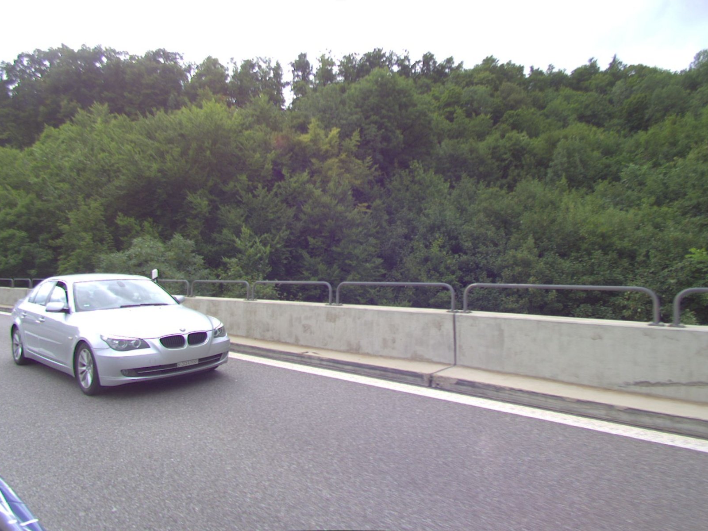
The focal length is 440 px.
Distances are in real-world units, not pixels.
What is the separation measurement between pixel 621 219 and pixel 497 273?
8.78 metres

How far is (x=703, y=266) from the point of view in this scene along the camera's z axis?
25819 mm

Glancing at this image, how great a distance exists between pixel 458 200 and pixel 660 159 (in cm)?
2505

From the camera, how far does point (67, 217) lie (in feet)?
98.2

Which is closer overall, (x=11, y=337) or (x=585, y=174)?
(x=11, y=337)

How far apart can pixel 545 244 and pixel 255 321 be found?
2586 centimetres

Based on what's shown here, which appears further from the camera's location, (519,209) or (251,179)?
(519,209)

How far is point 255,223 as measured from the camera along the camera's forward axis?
27262mm

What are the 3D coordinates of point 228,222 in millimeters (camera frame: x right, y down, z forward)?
(-7948, -2628, 27890)

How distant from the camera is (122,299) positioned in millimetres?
8268

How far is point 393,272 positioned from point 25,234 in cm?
2546

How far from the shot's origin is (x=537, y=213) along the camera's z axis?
1250 inches

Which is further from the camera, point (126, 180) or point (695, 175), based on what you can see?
point (695, 175)

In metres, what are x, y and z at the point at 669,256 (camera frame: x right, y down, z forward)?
(19.32, -0.55, 27.54)

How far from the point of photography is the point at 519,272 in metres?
27.3

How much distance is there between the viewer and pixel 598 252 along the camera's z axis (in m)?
29.7

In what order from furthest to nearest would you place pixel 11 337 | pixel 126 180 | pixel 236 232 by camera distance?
pixel 126 180, pixel 236 232, pixel 11 337

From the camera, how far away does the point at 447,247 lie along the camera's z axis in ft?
110

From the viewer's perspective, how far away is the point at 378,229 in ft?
122

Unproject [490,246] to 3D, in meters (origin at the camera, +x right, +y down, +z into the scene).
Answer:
(10.07, -1.33, 32.73)

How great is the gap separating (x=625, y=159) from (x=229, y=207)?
145 ft

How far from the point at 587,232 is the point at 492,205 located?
7713 mm

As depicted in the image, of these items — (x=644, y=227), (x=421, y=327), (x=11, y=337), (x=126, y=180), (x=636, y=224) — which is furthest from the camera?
(x=644, y=227)
